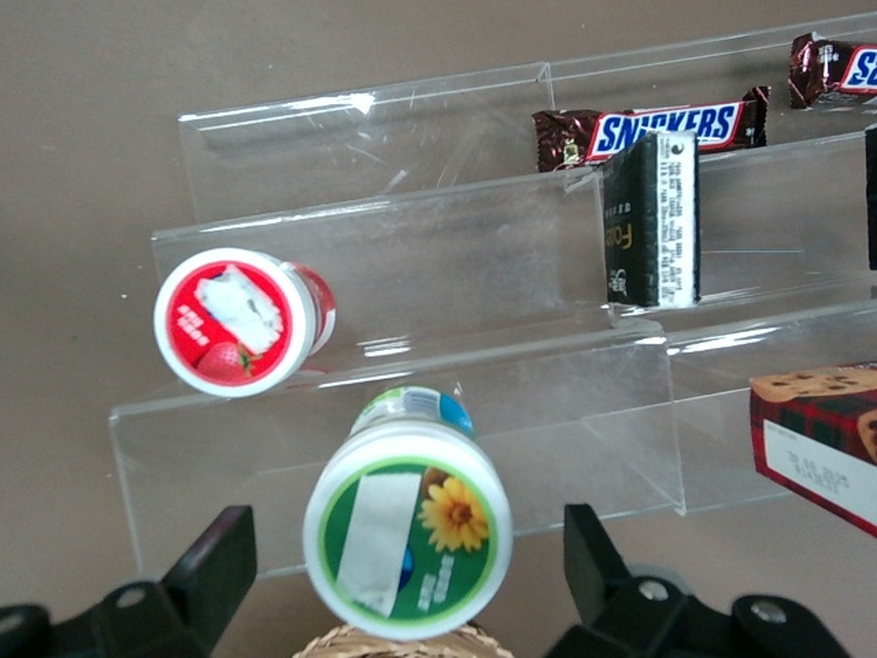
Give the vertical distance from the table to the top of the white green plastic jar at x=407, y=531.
23.6 centimeters
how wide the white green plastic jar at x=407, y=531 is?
5.3 centimeters
